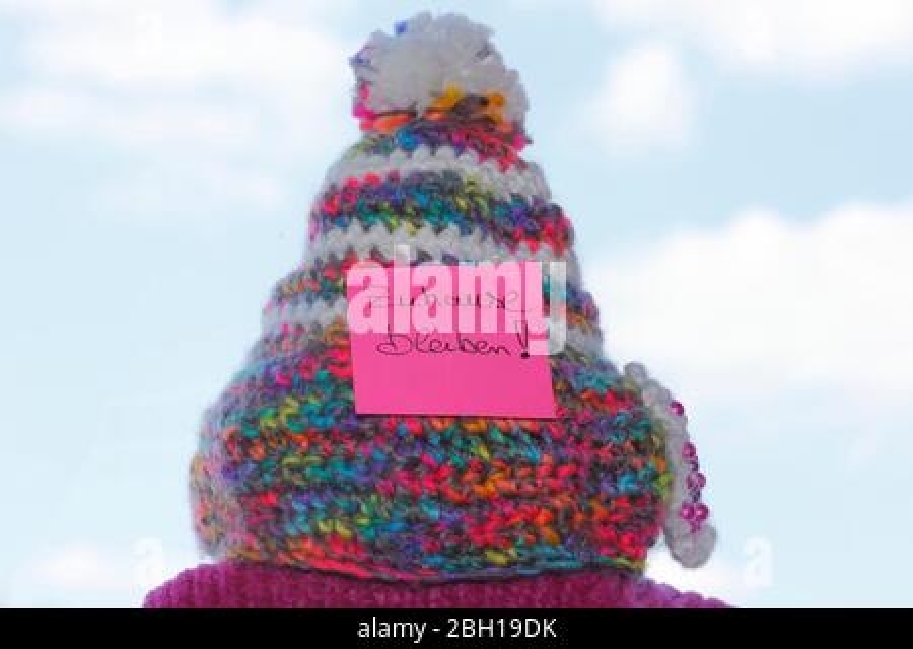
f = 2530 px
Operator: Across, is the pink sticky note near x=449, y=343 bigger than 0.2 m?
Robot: Nope.
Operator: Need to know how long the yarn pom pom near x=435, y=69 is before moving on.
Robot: 0.09 m.
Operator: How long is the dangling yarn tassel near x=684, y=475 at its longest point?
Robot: 0.11 m.
